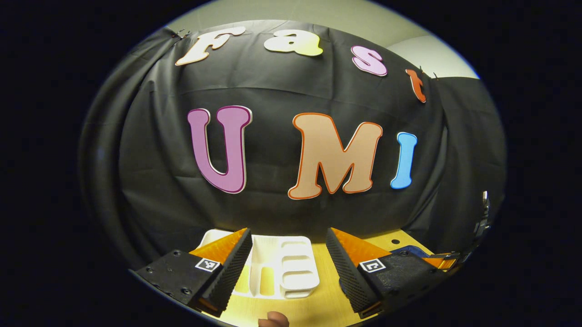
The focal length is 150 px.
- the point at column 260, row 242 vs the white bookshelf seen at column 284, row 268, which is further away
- the point at column 260, row 242
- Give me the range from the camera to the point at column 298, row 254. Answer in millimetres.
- 375 millimetres
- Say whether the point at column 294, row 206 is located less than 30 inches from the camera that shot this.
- yes
